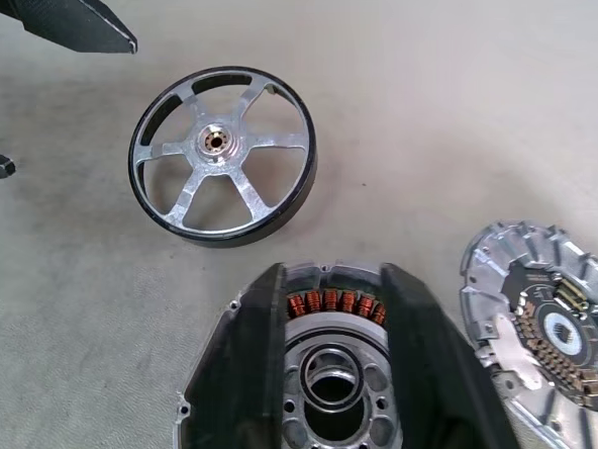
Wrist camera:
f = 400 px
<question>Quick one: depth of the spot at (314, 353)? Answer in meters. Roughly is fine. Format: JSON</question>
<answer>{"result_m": 0.12}</answer>
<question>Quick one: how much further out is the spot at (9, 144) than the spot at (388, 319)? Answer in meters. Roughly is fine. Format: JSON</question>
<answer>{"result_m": 0.11}</answer>
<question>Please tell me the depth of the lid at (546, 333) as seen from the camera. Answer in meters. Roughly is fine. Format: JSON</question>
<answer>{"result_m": 0.14}</answer>
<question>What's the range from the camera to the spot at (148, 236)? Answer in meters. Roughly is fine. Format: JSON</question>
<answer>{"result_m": 0.17}</answer>
